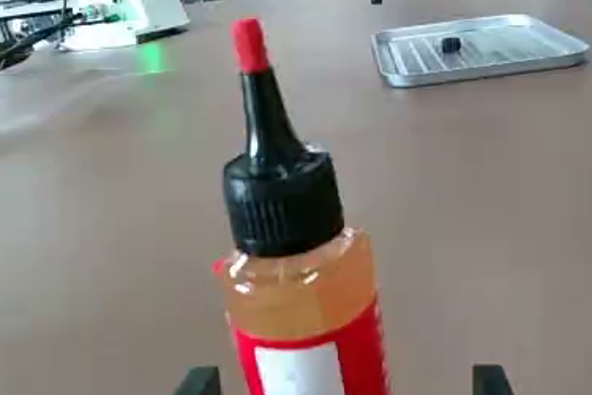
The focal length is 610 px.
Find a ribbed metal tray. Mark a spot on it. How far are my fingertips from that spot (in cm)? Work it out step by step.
Where the fingertips would meet: pixel (350, 381), depth ~ 15.6 cm
Ribbed metal tray: pixel (505, 45), depth ~ 66.6 cm
Ahead = object depth - fingertip depth = 66.6 - 15.6 = 51.0 cm
Right of the fingertips ~ 14.1 cm
Down from the fingertips ~ -18.8 cm
Straight-line distance = sqrt(ahead**2 + right**2 + down**2) = sqrt(51.0**2 + 14.1**2 + (-18.8)**2) = 56.2 cm
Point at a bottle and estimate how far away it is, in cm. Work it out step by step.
Location: (299, 274)
Opposite edges: (226, 294), (373, 273)
Apparent span = sqrt((373 - 226)**2 + (294 - 273)**2) = 148 px
Real span ~ 3.0 cm
Distance = focal length * real span / apparent span = 610 * 3.0 / 148 = 12.4 cm
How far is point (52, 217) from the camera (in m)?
0.379
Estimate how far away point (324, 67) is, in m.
0.695
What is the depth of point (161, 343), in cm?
24.2
